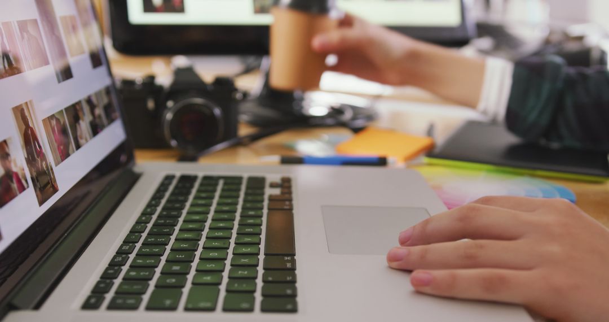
Prompt: In the real world, how wide is the camera seen at (181, 112) (centimeters)?
Response: The width across the camera seen at (181, 112) works out to 11.4 centimetres.

Prompt: How wide does the hand have to open to take the camera lens seen at (193, 125) (centimeters)?
Response: Side to side, the width of the camera lens seen at (193, 125) is about 6.0 centimetres.

Prompt: The length of the white shirt cuff seen at (496, 89) is what (centimeters)?
Response: Judging from the image, the white shirt cuff seen at (496, 89) is about 7.2 centimetres long.

Prompt: What's farther from the viewpoint: the white shirt cuff seen at (496, 89) or the blue pen seen at (336, 160)?
Response: Ranking the white shirt cuff seen at (496, 89) and the blue pen seen at (336, 160) by depth, the farther comes out as the white shirt cuff.

